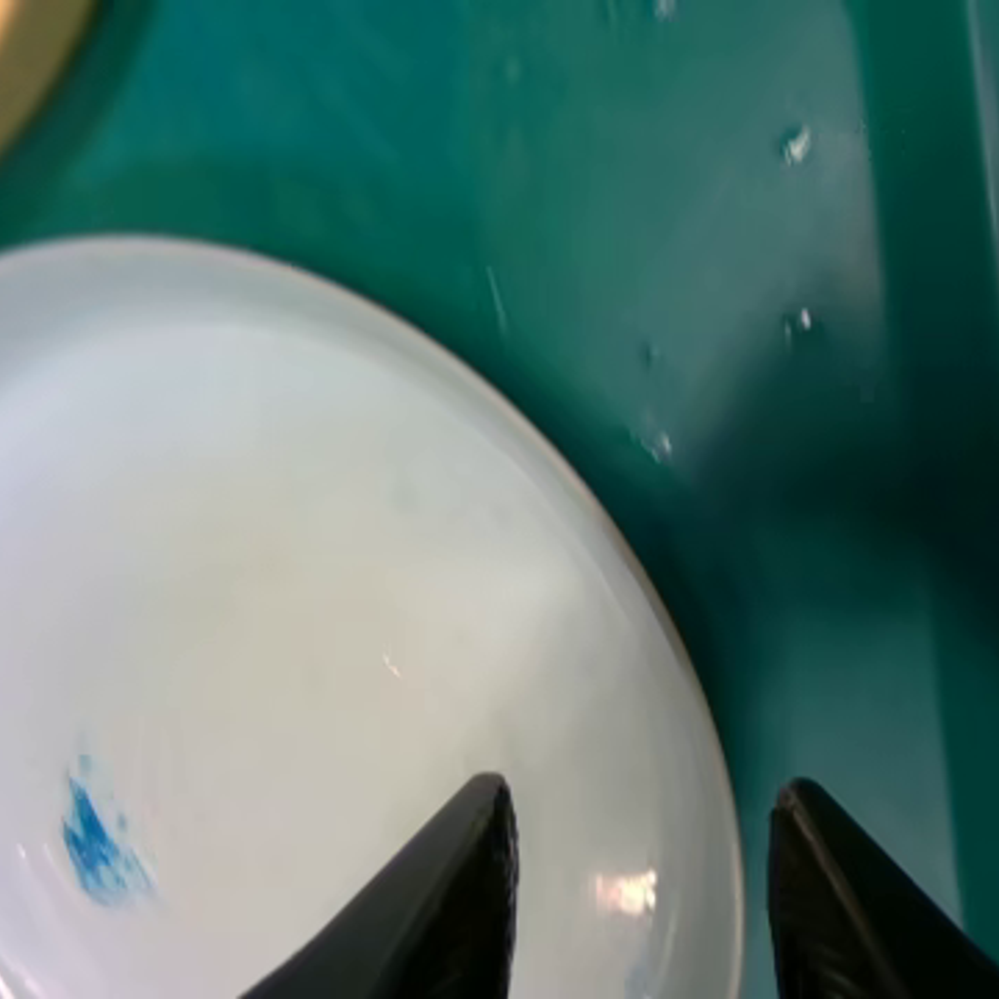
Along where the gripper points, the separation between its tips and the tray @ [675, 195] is 6.6 centimeters.
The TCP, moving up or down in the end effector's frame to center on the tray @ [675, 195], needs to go 5.6 centimeters up.
